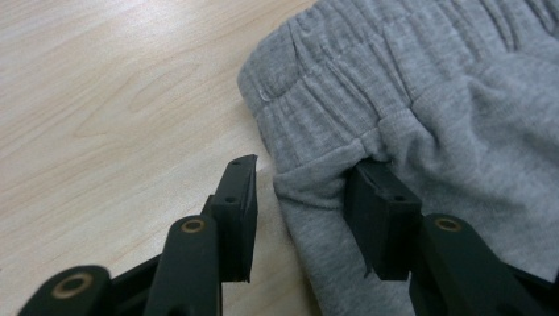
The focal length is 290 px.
Q1. Compute the depth of pixel [543, 166] in camera coordinates. [m]
A1. 0.083 meters

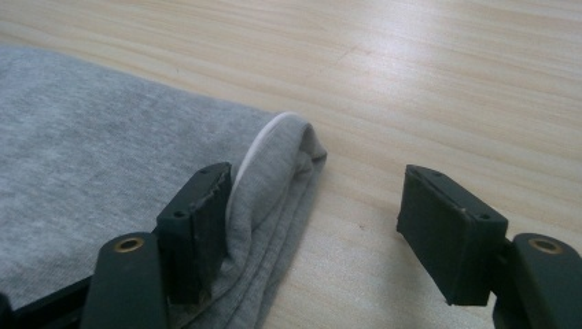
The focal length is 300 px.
Q2. Compute the depth of pixel [385, 246] in camera coordinates. [m]
A2. 0.113 meters

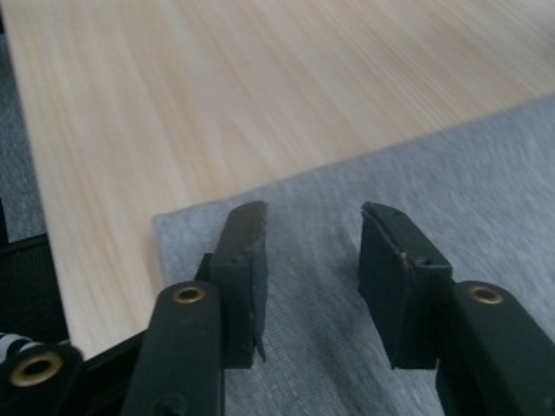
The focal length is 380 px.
Q3. Compute the depth of pixel [316, 266] in camera coordinates. [m]
A3. 0.114 meters

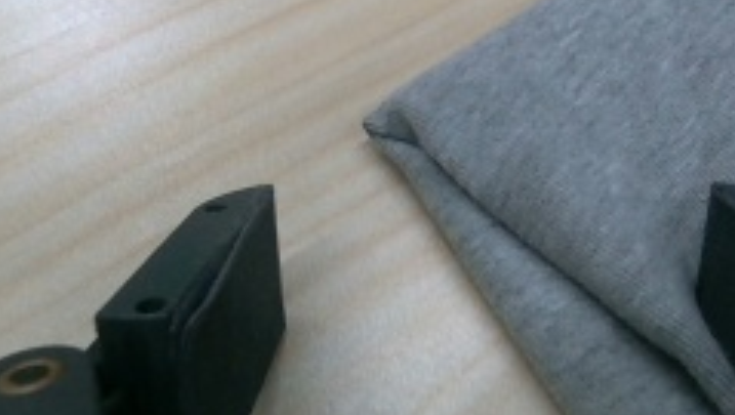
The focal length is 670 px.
Q4. Compute the depth of pixel [690, 155] in camera coordinates. [m]
A4. 0.105 meters

